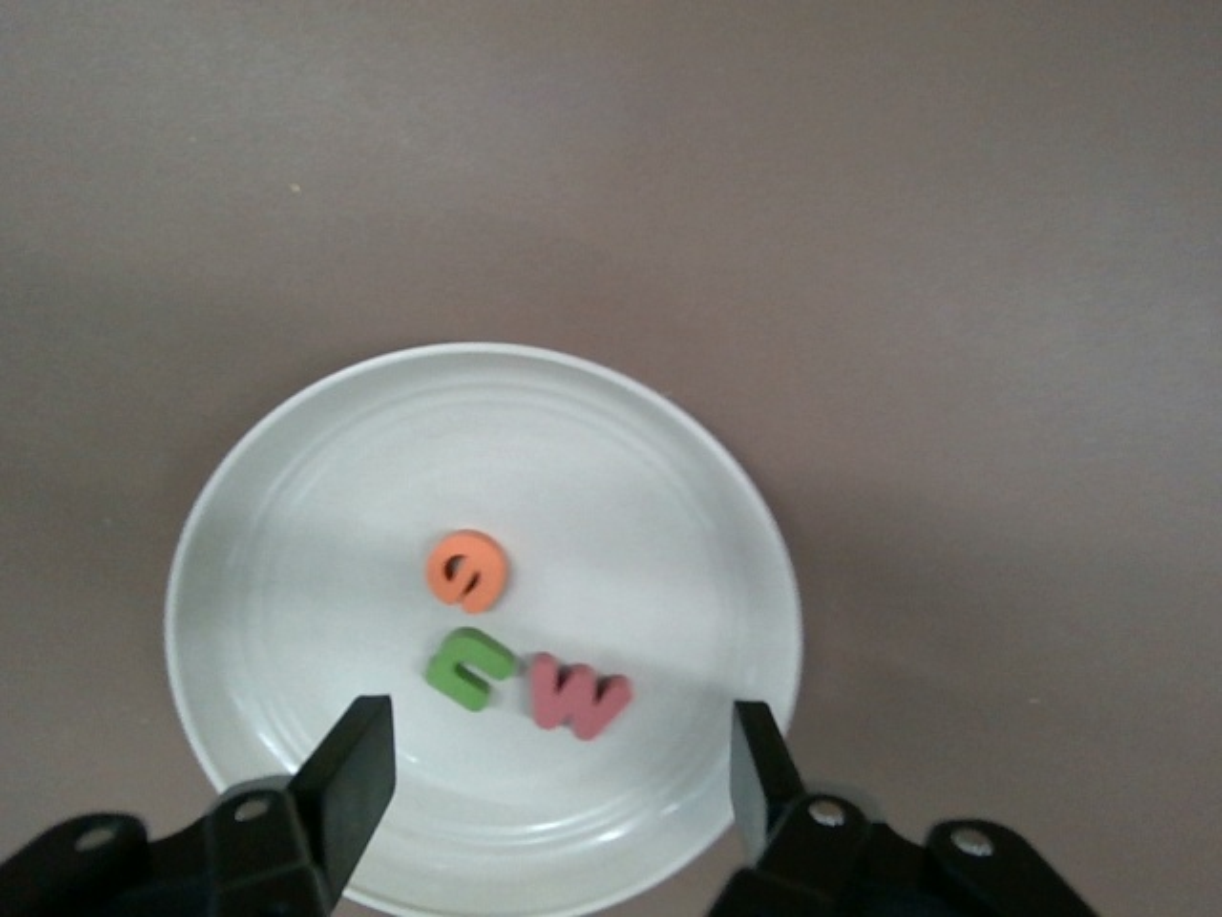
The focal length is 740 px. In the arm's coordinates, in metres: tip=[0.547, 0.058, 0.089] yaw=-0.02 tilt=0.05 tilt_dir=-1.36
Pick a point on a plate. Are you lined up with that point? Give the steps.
Plate: at (652, 574)
Spot straight below the gripper: (578, 594)
Offset right in the picture ~ 0.025 m
Offset up in the picture ~ 0.007 m
Picture right, in the arm's axes = (cos(yaw), sin(yaw)) = (cos(-0.02), sin(-0.02)) = (1.000, -0.020)
Picture up, in the arm's axes = (-sin(yaw), cos(yaw)) = (0.020, 1.000)
Move = offset right * picture right + offset up * picture up = 0.025 * (1.000, -0.020) + 0.007 * (0.020, 1.000) = (0.025, 0.007) m
New position = tip + move = (0.547, 0.058) + (0.025, 0.007) = (0.572, 0.065) m
Distance to move = sqrt(0.025**2 + 0.007**2) = 0.026 m
Lined up (within 0.02 m)? 0.026 >= 0.02, so no
